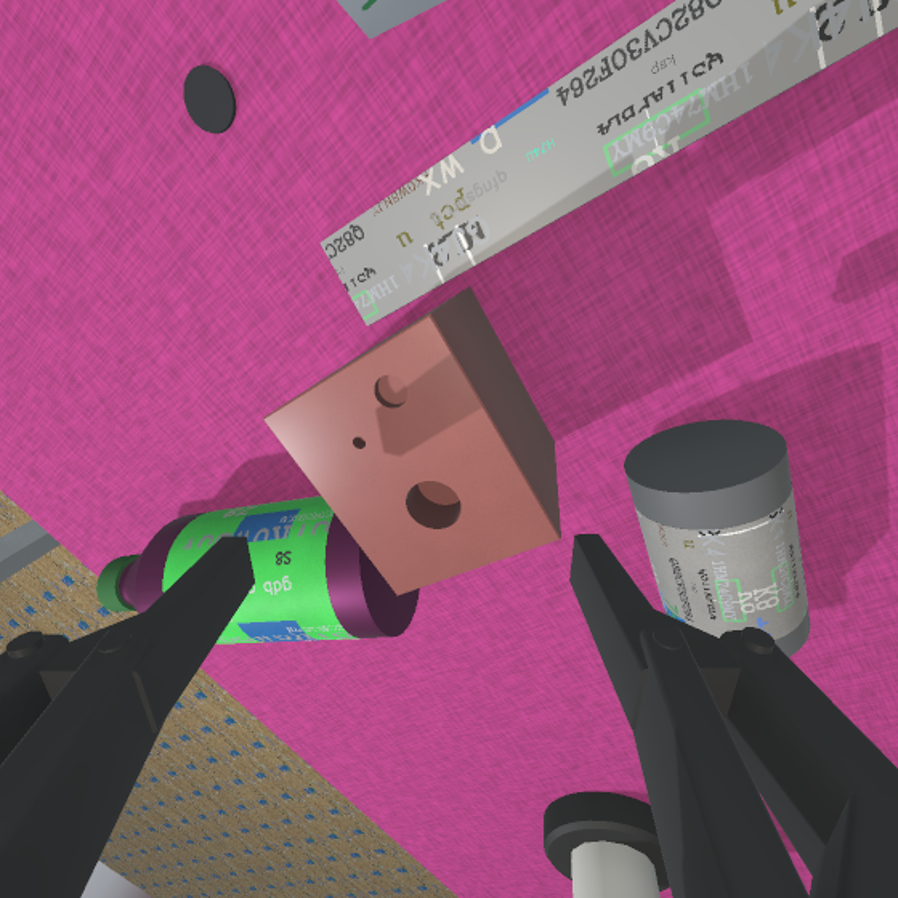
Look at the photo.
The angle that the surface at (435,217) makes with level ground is 0 degrees.
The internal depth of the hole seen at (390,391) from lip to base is 0.4 cm.
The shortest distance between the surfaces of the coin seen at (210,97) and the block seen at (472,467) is 9.5 cm.
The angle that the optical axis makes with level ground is 62 degrees.
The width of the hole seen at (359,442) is 0.4 cm.
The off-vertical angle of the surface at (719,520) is 83 degrees.
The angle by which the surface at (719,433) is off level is 90 degrees.
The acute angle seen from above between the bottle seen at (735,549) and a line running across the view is 67 degrees.
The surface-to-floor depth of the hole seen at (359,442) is 0.5 cm.
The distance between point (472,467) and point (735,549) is 9.4 cm.
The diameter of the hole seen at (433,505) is 1.8 cm.
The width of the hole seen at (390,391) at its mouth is 1.0 cm.
